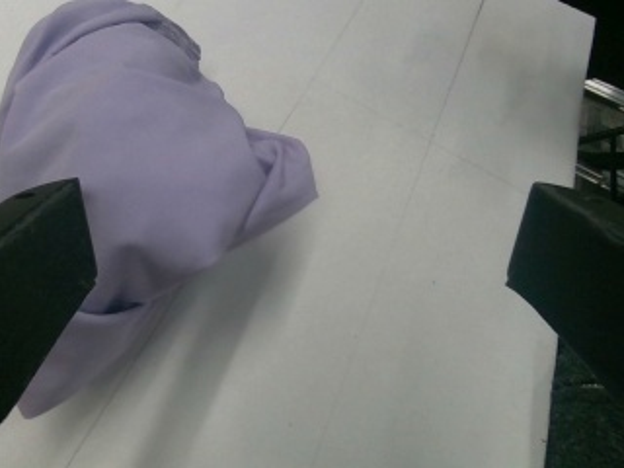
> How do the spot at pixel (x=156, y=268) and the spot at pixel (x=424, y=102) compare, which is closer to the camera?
the spot at pixel (x=156, y=268)
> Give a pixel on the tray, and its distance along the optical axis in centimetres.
no tray visible
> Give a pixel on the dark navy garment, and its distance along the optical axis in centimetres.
dark navy garment not visible
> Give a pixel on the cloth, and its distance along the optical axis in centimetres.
(x=143, y=166), 12.6 cm
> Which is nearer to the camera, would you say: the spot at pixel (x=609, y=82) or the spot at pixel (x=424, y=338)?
the spot at pixel (x=424, y=338)
